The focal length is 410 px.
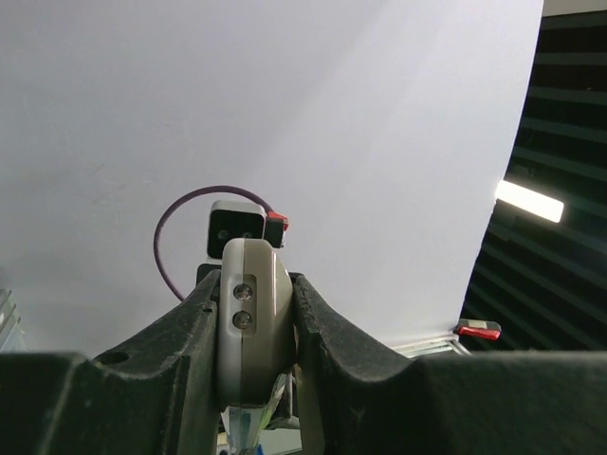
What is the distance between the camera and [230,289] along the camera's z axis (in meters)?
0.11

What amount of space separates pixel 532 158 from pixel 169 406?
2741 millimetres

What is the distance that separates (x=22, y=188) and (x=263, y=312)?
25.96 inches

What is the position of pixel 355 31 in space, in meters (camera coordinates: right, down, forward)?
(0.080, -0.307, 0.654)

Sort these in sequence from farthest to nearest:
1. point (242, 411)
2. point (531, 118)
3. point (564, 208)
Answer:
point (531, 118)
point (564, 208)
point (242, 411)

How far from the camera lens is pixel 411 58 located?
698 mm

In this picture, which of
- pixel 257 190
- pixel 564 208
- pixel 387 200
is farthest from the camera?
pixel 564 208

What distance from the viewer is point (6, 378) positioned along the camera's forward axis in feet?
0.10

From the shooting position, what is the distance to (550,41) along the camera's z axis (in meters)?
2.23

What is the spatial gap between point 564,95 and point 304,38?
81.47 inches

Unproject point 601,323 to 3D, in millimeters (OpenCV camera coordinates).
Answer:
(1514, 492, 2217)

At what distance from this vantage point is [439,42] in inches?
27.56

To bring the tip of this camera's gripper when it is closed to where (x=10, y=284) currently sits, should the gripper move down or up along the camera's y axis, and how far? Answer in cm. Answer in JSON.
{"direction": "down", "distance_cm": 8.1}

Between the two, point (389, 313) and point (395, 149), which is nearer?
point (395, 149)

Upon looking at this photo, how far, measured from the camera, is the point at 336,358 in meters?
0.07

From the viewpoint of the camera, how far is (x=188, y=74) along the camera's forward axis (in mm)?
609

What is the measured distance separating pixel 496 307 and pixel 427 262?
2.28 m

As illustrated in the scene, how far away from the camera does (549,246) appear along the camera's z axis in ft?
8.02

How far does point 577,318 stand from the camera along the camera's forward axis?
92.10 inches

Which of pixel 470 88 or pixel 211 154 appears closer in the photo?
pixel 211 154

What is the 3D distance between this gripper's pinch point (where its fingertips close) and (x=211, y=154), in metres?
0.56

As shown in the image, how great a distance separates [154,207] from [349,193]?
1.160ft

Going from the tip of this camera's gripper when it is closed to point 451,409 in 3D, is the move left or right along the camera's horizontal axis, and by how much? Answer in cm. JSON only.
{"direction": "right", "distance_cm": 2.8}

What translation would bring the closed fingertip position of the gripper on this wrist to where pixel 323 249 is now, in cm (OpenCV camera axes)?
(5.5, 2.5, 66.9)

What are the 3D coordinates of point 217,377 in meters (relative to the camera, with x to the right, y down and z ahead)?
(-0.022, 0.039, 0.104)

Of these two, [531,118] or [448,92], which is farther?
[531,118]

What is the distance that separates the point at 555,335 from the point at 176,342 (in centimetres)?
287.0
